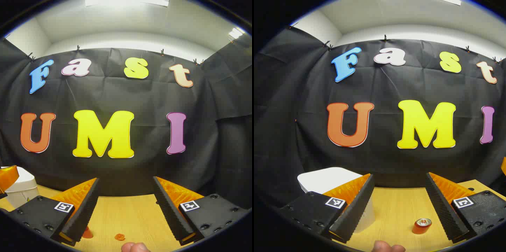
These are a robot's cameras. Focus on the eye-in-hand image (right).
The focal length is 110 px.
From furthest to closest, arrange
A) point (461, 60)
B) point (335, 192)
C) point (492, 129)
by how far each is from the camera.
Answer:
point (461, 60) → point (492, 129) → point (335, 192)

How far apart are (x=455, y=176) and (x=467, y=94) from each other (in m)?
0.61

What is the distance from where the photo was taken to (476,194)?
0.04 meters

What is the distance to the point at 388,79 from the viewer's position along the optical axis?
633mm

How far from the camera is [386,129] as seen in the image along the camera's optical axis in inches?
23.44

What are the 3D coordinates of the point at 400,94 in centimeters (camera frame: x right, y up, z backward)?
(10.8, 20.3, -60.4)

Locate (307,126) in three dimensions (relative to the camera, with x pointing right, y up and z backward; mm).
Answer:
(-501, 1, -652)

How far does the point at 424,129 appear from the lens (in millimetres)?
556

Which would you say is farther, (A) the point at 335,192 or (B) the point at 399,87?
(B) the point at 399,87

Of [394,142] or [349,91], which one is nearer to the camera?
[394,142]

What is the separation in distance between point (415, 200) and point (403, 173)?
19.6cm

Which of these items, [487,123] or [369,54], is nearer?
[487,123]

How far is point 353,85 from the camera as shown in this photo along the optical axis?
0.67m

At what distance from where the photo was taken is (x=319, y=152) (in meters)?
0.65

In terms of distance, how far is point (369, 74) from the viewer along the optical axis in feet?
2.17

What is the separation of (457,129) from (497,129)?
1.196 ft

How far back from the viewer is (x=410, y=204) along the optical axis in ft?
1.41

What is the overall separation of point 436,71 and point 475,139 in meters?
0.56

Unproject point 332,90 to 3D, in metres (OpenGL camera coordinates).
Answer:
(-0.338, 0.268, -0.687)

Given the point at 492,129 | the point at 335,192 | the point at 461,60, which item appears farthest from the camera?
the point at 461,60

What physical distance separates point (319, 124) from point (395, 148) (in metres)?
0.52

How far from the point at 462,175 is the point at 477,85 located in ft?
2.38

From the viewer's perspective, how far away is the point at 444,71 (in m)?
0.57
